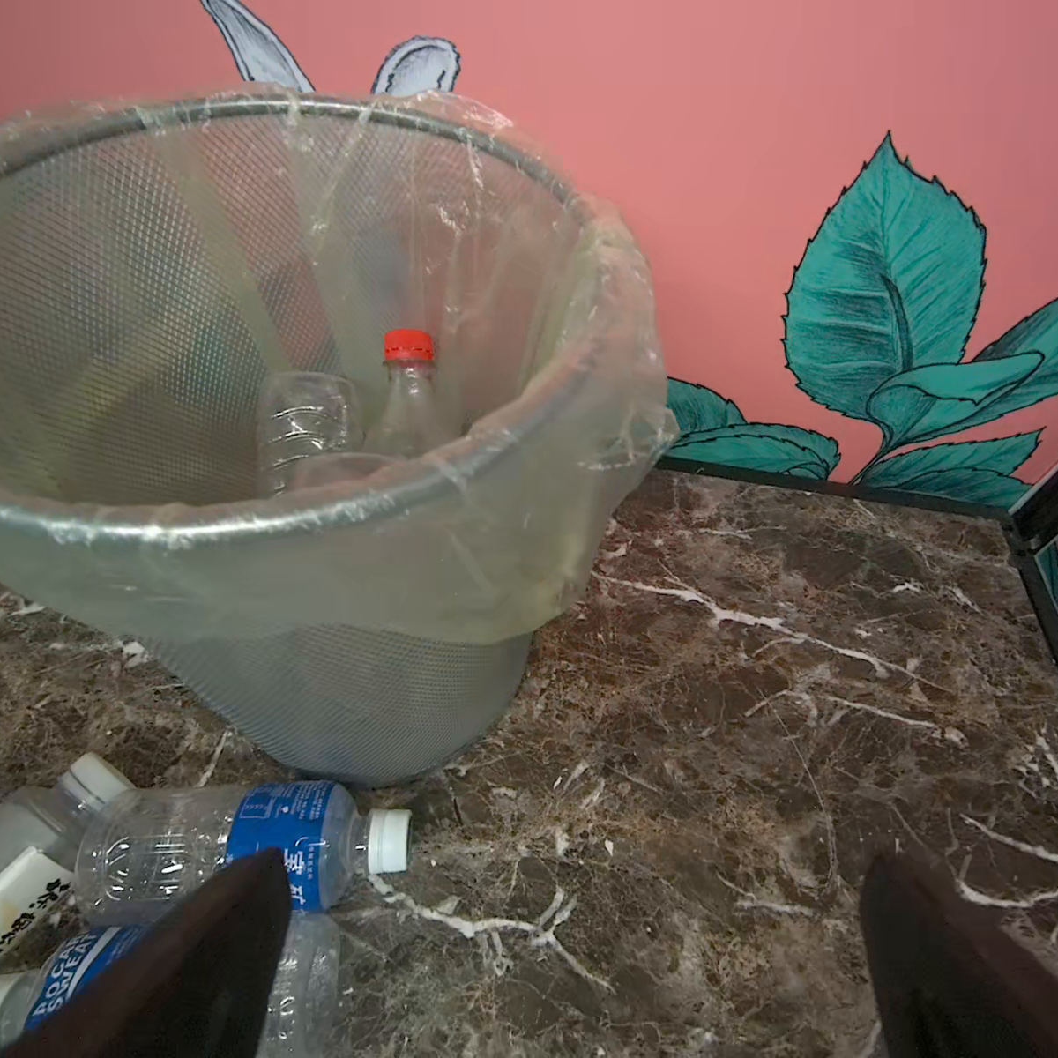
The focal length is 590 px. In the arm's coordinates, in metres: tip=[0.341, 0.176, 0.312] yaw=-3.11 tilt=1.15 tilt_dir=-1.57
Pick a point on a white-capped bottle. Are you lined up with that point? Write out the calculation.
White-capped bottle: at (4, 1004)
Where the gripper would land if lowered vertically: (535, 1012)
Gap right in the picture: about -0.247 m
Gap up in the picture: about 0.002 m
Picture right, in the arm's axes = (cos(yaw), sin(yaw)) = (cos(-3.11), sin(-3.11)) = (-1.000, -0.032)
Picture up, in the arm's axes = (-sin(yaw), cos(yaw)) = (0.032, -1.000)
Move = gap right * picture right + gap up * picture up = -0.247 * (-1.000, -0.032) + 0.002 * (0.032, -1.000) = (0.247, 0.006) m
New position = tip + move = (0.341, 0.176) + (0.247, 0.006) = (0.588, 0.182) m
Distance to move = sqrt(0.247^2 + 0.006^2) = 0.247 m
Lined up (within 0.02 m)? 0.247 >= 0.02, so no
